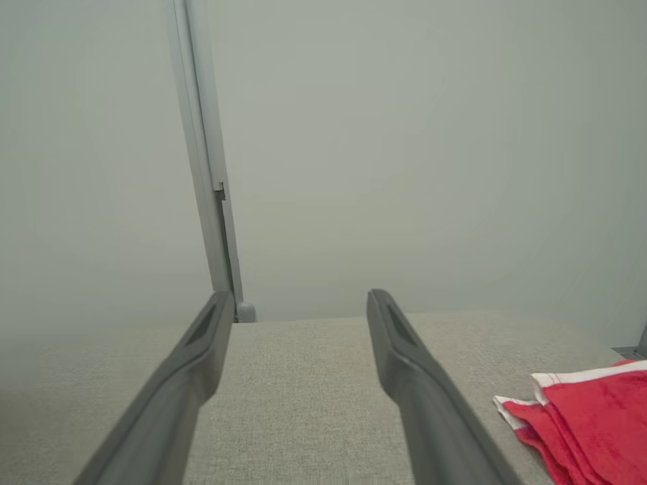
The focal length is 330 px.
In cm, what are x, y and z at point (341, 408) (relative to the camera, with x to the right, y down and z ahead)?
(1.4, 13.3, 25.9)

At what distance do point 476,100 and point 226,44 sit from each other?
44.7 cm

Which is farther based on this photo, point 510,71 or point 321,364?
point 510,71

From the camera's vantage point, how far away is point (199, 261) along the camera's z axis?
69.4 centimetres

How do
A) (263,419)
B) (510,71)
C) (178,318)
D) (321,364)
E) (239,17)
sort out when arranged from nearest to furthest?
(263,419)
(321,364)
(239,17)
(510,71)
(178,318)

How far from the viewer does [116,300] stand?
0.705 m

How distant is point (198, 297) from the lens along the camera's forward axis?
2.355ft

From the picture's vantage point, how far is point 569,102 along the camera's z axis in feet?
2.122

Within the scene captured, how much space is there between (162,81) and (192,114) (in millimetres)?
72

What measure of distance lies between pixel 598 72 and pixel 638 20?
0.334 ft

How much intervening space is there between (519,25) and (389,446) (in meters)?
0.691

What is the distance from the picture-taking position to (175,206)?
0.653 metres

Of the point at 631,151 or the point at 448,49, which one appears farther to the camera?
the point at 631,151

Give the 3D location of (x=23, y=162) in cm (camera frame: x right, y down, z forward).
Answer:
(-57.9, -15.7, 60.2)

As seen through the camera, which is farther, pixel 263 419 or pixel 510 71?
pixel 510 71

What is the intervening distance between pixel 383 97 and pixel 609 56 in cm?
40.2

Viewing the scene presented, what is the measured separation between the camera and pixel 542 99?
642mm

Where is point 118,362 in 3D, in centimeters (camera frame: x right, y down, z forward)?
(-21.3, 12.4, 32.0)

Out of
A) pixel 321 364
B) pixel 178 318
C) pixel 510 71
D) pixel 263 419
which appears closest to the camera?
pixel 263 419

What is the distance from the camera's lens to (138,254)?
677 millimetres

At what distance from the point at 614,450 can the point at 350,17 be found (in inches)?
25.26

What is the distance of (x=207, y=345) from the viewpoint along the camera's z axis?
7.7cm

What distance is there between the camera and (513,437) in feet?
0.774
